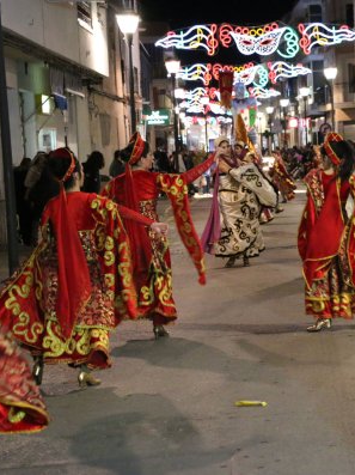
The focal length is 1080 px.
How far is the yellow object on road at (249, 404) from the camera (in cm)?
688.3
